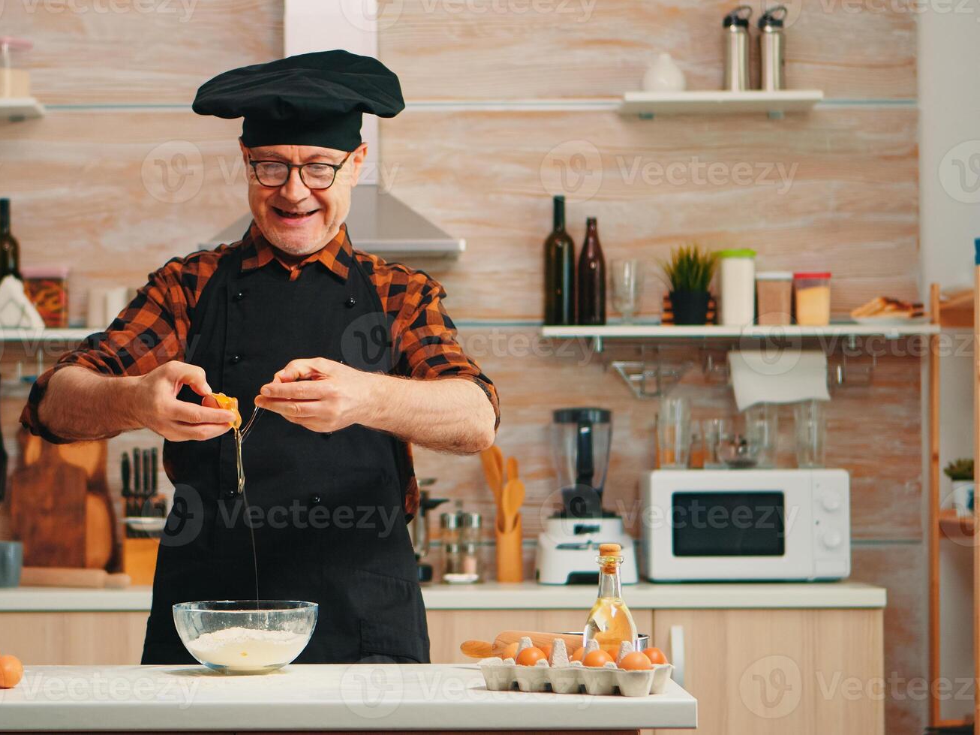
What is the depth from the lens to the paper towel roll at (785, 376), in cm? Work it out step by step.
Opposite edges: (730, 381), (827, 370)
Real size across the line of sight ≈ 27.7 cm
Size in the image = √((827 - 730)² + (381 - 370)²) = 98 px
Focal length ≈ 1290 px
Depth = focal length × real size / size in the image = 1290 × 27.7 / 98 = 364.6 cm
